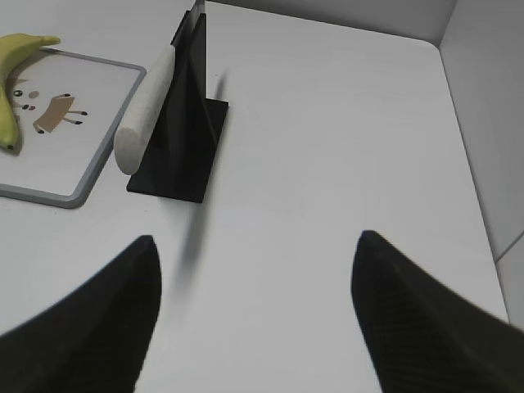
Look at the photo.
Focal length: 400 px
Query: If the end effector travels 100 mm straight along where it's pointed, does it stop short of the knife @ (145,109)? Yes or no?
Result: Yes
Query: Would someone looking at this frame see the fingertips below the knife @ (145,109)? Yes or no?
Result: Yes
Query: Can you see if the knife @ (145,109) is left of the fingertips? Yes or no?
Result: Yes
